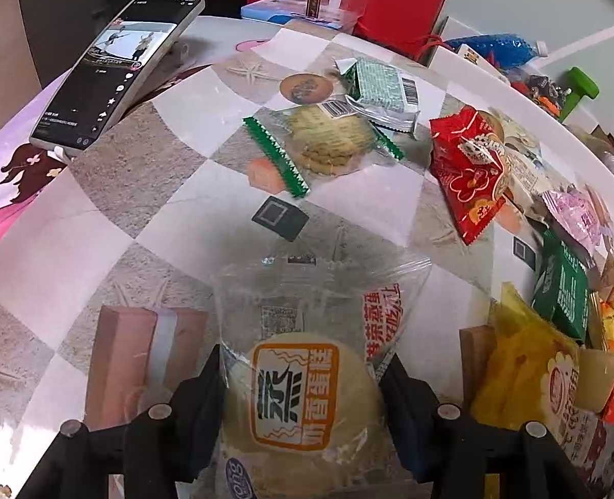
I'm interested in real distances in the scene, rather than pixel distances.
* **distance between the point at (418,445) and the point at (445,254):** 12.5 cm.
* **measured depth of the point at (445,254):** 16.9 cm.
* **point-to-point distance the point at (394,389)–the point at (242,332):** 5.0 cm.
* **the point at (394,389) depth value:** 8.6 cm.
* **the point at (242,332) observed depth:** 9.0 cm.
